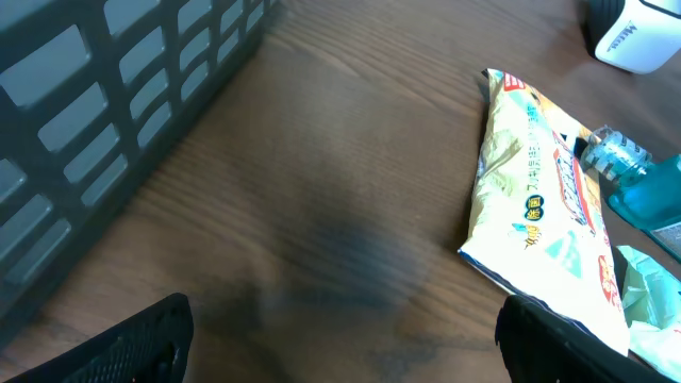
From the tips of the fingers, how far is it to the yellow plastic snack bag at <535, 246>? Approx. 6.1 inches
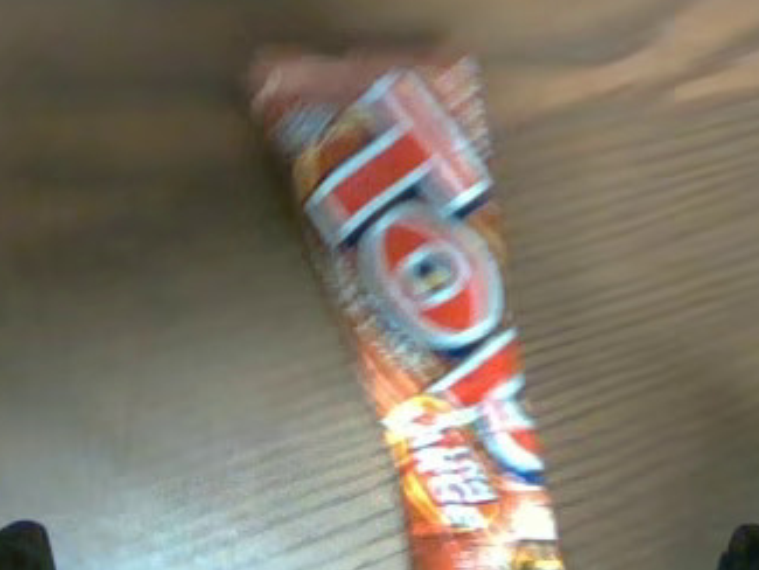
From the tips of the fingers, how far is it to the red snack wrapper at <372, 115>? Approx. 3.9 inches
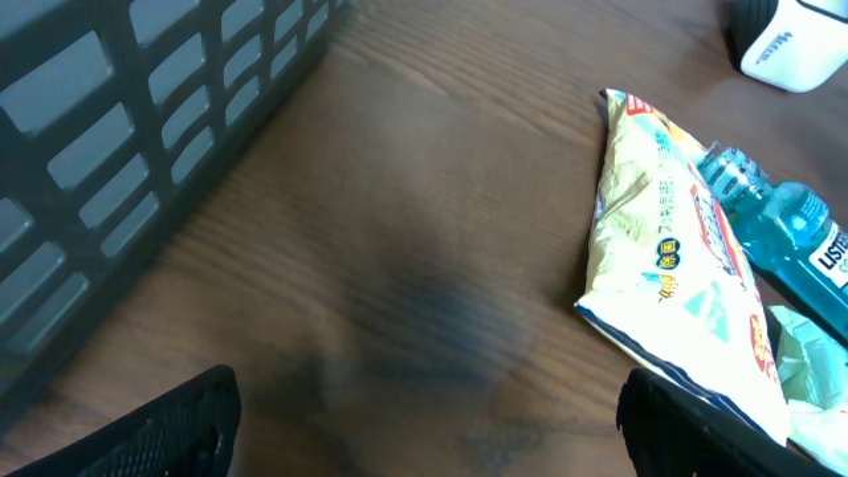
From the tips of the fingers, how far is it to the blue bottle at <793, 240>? Approx. 11.2 inches
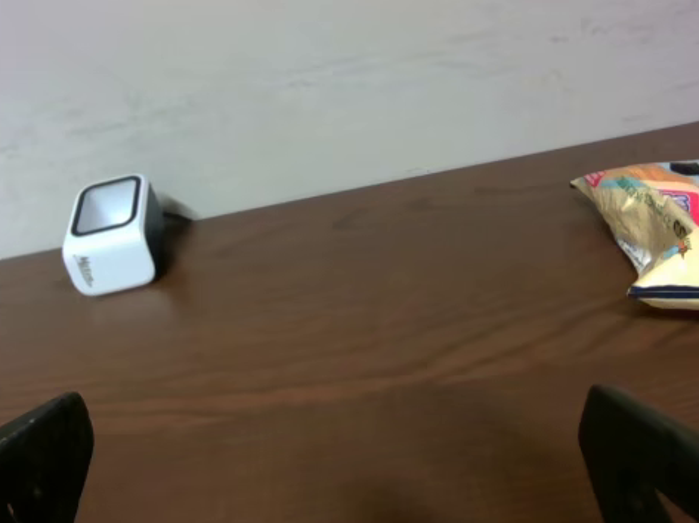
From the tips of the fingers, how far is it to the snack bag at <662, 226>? Approx. 13.8 inches
